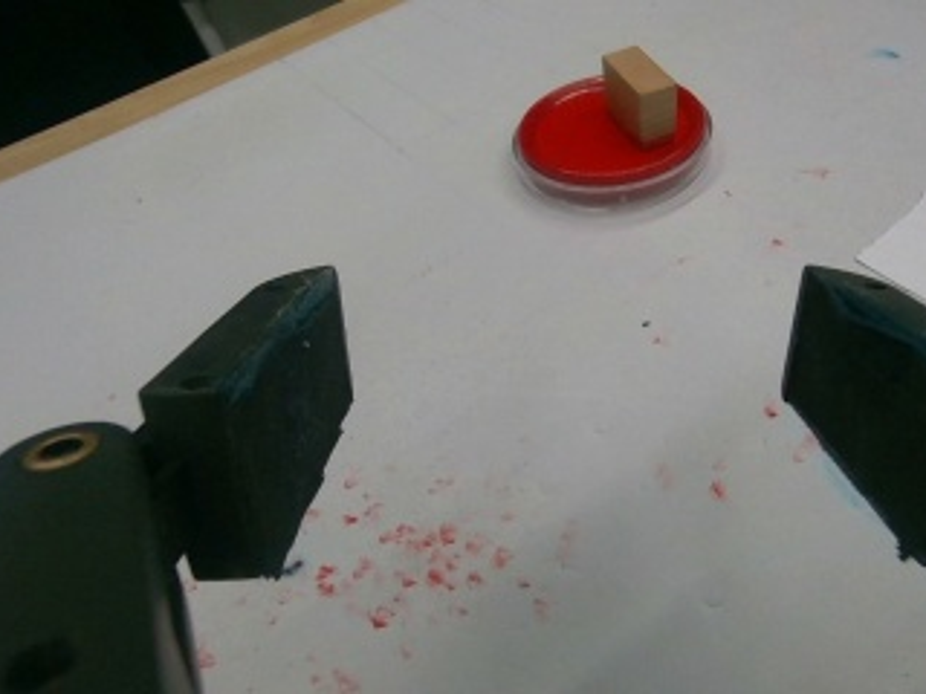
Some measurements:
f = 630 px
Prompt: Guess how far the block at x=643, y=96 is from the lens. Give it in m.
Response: 0.225

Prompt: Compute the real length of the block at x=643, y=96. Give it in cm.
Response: 4.1

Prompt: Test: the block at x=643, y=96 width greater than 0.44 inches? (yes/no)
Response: yes

